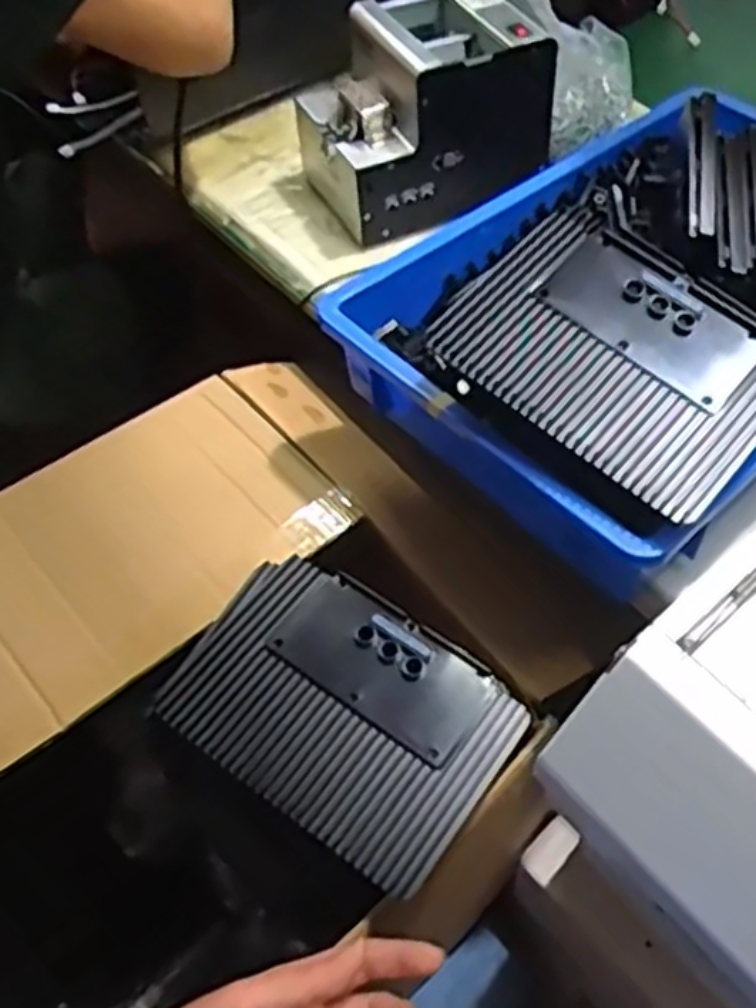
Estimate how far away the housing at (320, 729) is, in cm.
56.0
